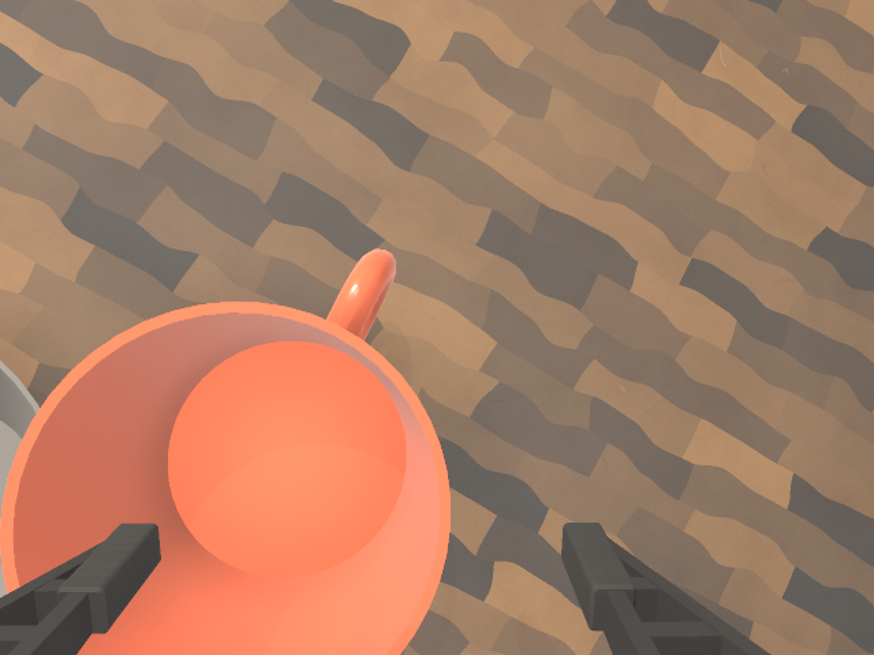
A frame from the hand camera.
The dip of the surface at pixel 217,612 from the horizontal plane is 89 deg.
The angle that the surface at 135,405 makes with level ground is 89 deg.
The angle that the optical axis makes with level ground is 82 deg.
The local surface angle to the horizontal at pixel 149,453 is 89 deg.
